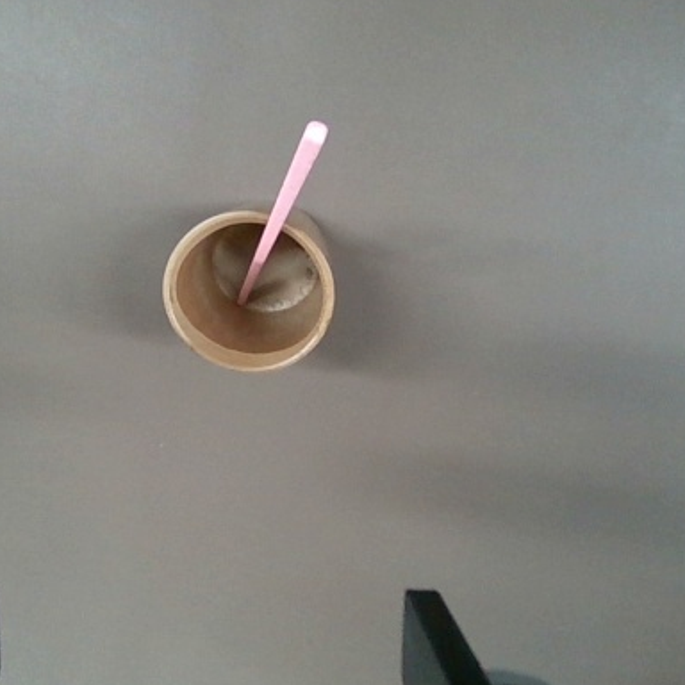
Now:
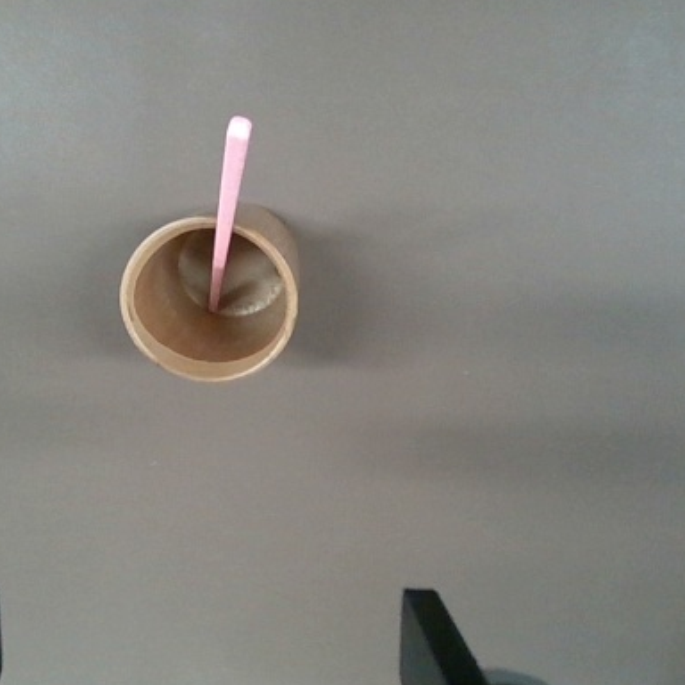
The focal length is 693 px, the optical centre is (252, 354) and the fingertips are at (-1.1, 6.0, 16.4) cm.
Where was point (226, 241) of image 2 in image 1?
[273, 237]
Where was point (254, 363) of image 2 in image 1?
[283, 358]
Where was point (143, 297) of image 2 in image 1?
[183, 281]
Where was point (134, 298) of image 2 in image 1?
[176, 281]
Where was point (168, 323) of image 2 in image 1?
[201, 309]
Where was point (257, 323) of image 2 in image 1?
[284, 321]
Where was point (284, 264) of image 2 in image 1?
[326, 267]
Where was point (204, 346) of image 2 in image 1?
[233, 336]
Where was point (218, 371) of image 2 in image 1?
[247, 362]
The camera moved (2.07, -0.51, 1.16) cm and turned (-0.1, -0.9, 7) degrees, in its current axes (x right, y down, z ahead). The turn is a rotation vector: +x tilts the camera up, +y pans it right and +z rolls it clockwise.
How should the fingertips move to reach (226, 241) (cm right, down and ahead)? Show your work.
Same point in image 1: (273, 237)
Lens distortion: small
With the camera's turn undone = (273, 237) rotated by (0.1, 0.9, -7) degrees = (269, 233)
Shift in x = 269 - 226 = 43 px
Pixels from centre = 269 - 252 = 17 px
Depth = (focal length * move right - pixels from centre * move ahead) / shift = (693 * 2.07 - 17 * 1.16) / 43 = (1434.51 - 19.72) / 43 = 1414.79 / 43 = 32.9 cm
Right of the camera = (x - centre x) * depth / focal length = (226 - 252) * 32.9 / 693 = -1.2 cm
Down from the camera = (y - centre y) * depth / focal length = (241 - 354) * 32.9 / 693 = -5.4 cm
From the fingertips = (right, down, depth) - fingertips = (-1.2, -5.4, 32.9) - (-1.1, 6.0, 16.4) = (-0.1, -11.4, 16.5) cm
Between the fingers? no
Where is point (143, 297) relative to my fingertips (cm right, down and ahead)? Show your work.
Same point in image 1: (183, 281)
Lens distortion: small
With the camera's turn undone = (183, 281) rotated by (0.1, 0.9, -7) degrees = (186, 288)
Shift in x = 186 - 143 = 43 px
Pixels from centre = 186 - 252 = -66 px
Depth = (focal length * move right - pixels from centre * move ahead) / shift = (693 * 2.07 - (-66) * 1.16) / 43 = (1434.51 - (-76.56)) / 43 = 1511.07 / 43 = 35.1 cm
Right of the camera = (x - centre x) * depth / focal length = (143 - 252) * 35.1 / 693 = -5.5 cm
Down from the camera = (y - centre y) * depth / focal length = (297 - 354) * 35.1 / 693 = -2.9 cm
From the fingertips = (right, down, depth) - fingertips = (-5.5, -2.9, 35.1) - (-1.1, 6.0, 16.4) = (-4.4, -8.9, 18.7) cm
Between the fingers? no
